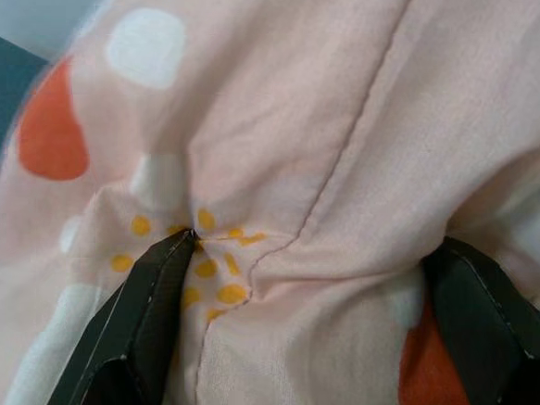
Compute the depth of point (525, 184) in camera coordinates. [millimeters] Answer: 77 mm.
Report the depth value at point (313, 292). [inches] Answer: 3.4 in.
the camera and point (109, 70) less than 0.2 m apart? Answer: Yes.
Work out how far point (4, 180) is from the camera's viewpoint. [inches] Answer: 4.2 in.
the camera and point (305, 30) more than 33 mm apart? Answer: Yes.
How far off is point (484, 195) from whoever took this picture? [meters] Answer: 0.079 m.
